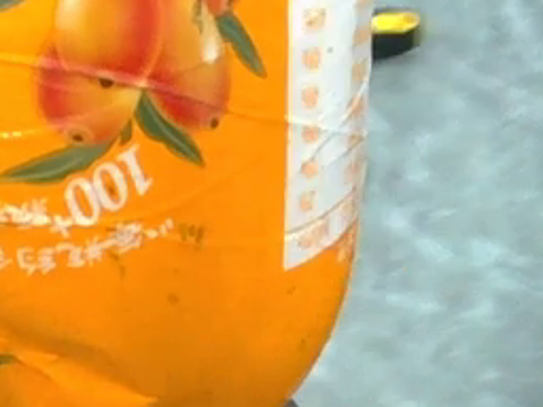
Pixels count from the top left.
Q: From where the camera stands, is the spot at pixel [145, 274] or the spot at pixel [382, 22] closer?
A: Should be the spot at pixel [145, 274].
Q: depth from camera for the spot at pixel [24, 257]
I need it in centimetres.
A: Looks like 8.0cm.
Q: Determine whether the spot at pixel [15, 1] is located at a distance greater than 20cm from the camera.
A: no
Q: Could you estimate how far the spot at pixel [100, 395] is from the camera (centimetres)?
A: I'd say 8.7cm.
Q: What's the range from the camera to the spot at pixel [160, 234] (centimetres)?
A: Looks like 8.3cm.
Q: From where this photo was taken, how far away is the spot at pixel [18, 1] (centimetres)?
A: Roughly 7.2cm.
